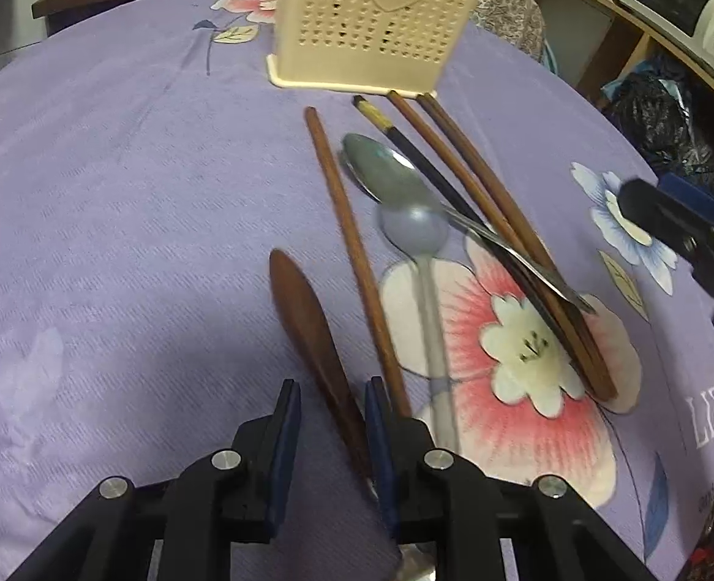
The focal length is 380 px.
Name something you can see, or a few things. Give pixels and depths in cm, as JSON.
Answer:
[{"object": "grey plastic spoon", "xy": [421, 275], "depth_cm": 17.0}, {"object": "cream perforated utensil holder", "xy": [381, 5], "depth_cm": 19.1}, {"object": "brown wooden spoon", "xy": [308, 330], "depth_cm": 13.6}]

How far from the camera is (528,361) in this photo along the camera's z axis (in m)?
0.160

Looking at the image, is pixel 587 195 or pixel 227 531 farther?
pixel 587 195

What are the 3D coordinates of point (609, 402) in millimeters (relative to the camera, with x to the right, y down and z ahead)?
(134, 58, 159)

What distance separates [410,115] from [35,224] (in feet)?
0.789

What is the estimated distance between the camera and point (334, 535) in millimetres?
104

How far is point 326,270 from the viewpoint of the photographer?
0.518 feet

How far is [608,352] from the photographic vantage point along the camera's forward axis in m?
0.176

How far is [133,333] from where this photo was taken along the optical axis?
0.121 metres

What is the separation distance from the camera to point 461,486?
0.069m

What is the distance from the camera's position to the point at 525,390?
5.93 inches

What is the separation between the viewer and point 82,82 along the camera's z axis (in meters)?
0.195

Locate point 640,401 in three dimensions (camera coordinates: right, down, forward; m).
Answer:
(0.166, 0.063, 0.165)

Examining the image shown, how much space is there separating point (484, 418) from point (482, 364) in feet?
0.079

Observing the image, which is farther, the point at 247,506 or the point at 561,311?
the point at 561,311

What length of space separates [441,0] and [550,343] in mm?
224

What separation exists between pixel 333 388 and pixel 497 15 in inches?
35.49

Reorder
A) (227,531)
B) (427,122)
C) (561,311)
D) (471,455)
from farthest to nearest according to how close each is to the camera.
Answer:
(427,122), (561,311), (471,455), (227,531)
